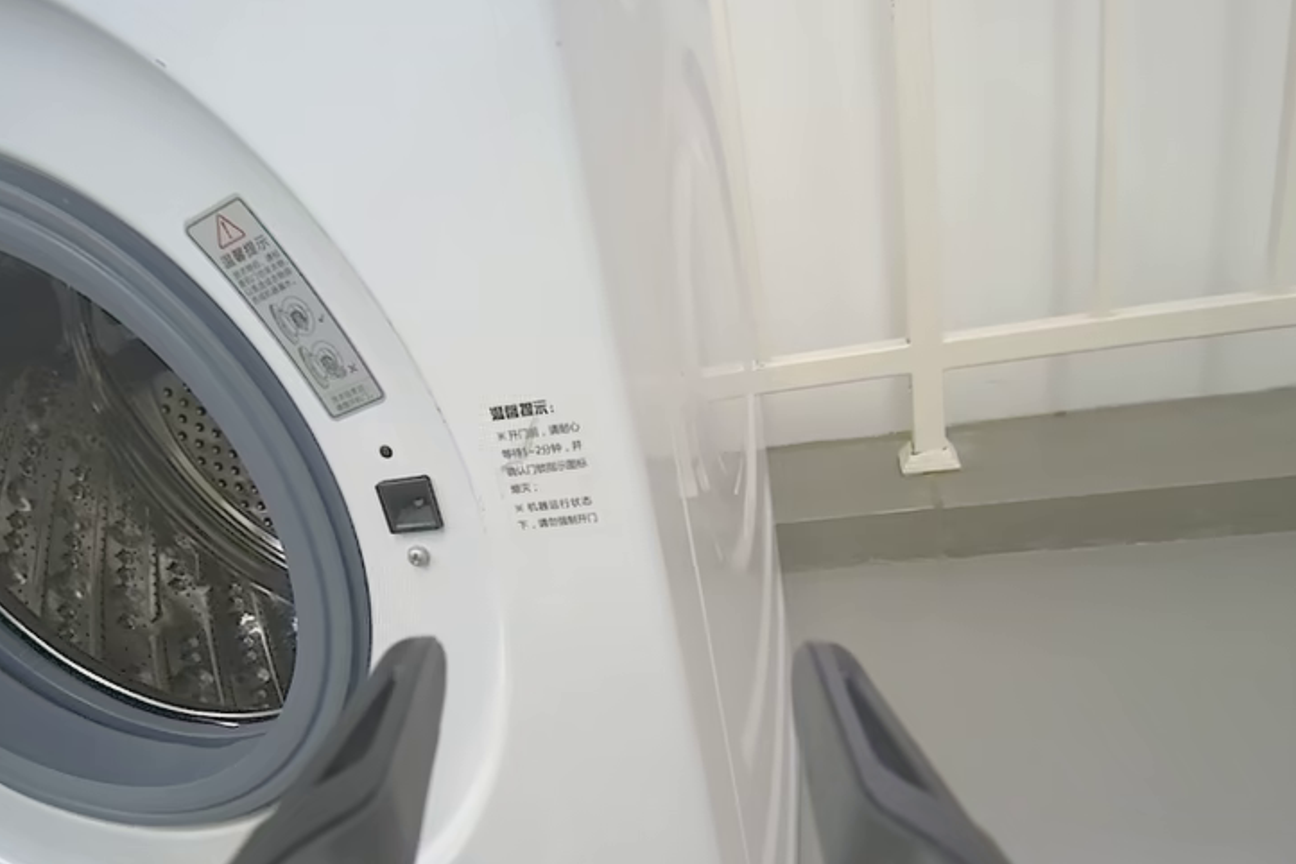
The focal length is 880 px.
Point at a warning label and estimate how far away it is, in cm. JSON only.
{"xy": [230, 233], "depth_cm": 28.7}
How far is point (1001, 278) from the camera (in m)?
1.013
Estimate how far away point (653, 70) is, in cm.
33.1
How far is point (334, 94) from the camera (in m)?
0.244
